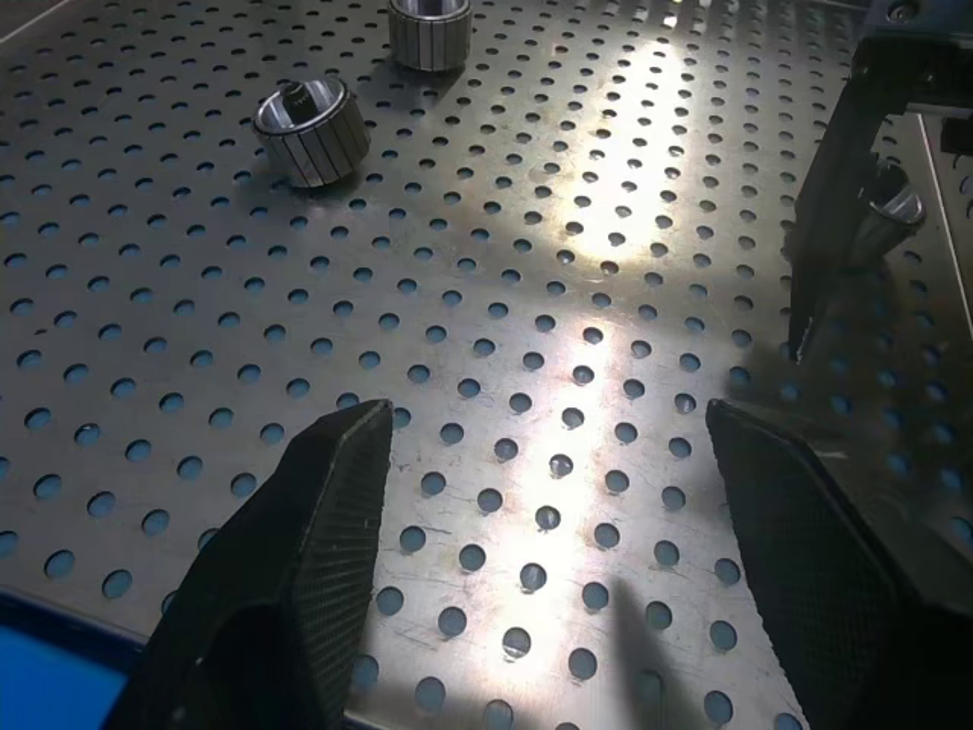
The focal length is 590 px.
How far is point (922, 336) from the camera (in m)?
0.19
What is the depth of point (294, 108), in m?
0.19
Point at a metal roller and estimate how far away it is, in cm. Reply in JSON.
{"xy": [309, 125], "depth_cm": 18.8}
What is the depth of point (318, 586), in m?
0.07
